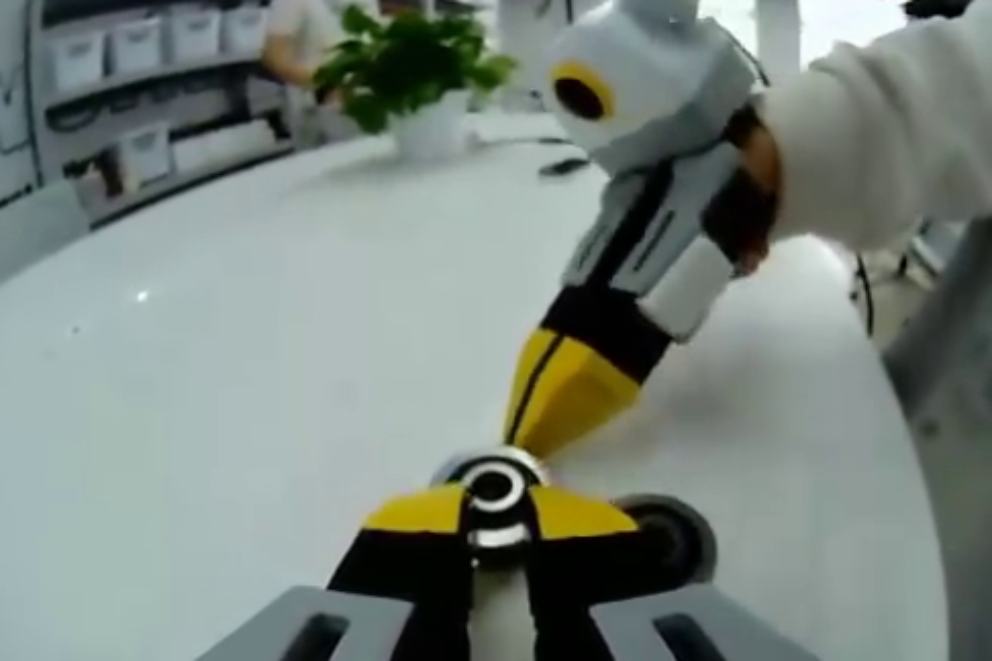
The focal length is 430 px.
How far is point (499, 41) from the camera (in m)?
4.313
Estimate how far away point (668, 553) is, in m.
0.098
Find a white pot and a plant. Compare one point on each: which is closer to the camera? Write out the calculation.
White pot: at (433, 133), depth ≈ 73.2 cm
Plant: at (397, 66), depth ≈ 64.5 cm
Compare the depths: 64.5 < 73.2
Closer to the camera: plant
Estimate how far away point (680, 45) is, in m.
0.132
